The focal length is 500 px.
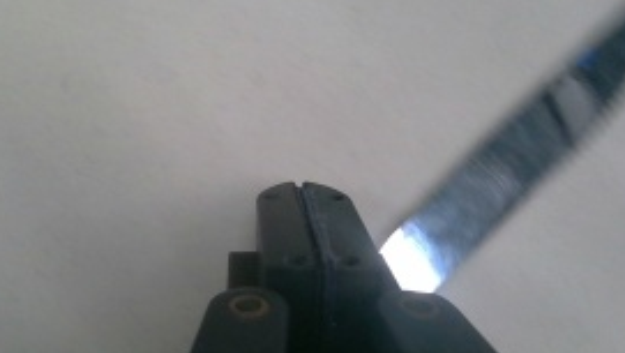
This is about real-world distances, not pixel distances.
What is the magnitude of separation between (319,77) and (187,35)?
0.111ft

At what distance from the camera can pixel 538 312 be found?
0.371 feet

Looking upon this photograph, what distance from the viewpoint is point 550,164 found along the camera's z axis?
0.12 metres

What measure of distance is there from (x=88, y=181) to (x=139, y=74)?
29mm

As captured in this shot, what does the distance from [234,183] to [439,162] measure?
4.7cm

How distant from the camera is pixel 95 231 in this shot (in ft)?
0.37

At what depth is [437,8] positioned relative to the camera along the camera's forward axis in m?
0.12

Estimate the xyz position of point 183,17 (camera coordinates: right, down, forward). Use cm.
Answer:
(-3.2, -3.9, 12.3)

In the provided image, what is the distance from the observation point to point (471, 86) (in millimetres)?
122

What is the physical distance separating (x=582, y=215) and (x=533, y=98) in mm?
28

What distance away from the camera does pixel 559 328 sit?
11.2cm

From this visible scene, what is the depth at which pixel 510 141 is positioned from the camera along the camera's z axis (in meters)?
0.12

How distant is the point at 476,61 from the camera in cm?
12.3

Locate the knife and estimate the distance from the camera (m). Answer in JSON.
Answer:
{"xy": [513, 151], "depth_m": 0.120}

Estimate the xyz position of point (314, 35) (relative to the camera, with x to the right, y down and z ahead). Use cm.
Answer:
(0.0, -3.4, 12.3)
